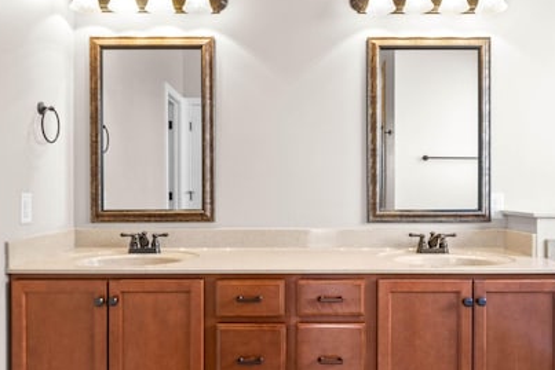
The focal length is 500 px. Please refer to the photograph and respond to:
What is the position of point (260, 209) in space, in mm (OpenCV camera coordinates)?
(-80, 120, 2426)

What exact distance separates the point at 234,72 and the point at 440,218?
4.00 feet

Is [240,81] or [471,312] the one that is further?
[240,81]

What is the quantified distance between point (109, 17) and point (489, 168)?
6.49 feet

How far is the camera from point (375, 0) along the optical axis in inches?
90.4

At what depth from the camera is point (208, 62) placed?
2.40 m

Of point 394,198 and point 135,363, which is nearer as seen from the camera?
point 135,363

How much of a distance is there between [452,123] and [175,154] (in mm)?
1339

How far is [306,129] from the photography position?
7.94 ft

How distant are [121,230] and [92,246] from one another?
0.16 m

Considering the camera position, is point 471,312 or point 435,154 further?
point 435,154

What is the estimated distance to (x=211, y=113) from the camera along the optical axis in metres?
2.39

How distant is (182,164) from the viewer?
2.41m

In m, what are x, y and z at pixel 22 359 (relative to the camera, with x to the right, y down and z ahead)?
(-0.94, 0.65, 1.87)

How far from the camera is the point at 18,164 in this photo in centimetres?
195

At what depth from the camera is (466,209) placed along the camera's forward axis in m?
2.39

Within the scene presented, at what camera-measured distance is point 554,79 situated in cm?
239

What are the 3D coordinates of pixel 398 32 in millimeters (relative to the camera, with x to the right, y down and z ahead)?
(587, -740, 2405)

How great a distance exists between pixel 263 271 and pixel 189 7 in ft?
4.21

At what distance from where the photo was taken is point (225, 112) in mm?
2422

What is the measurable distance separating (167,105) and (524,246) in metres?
1.78
